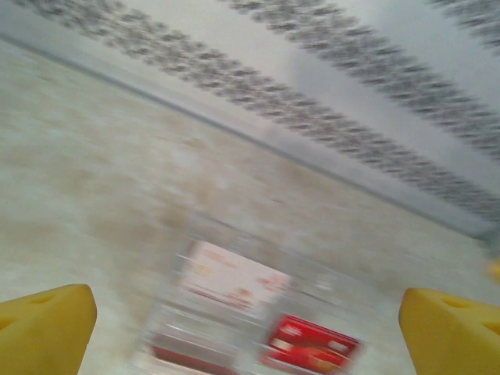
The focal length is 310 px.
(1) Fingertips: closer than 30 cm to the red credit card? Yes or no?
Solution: yes
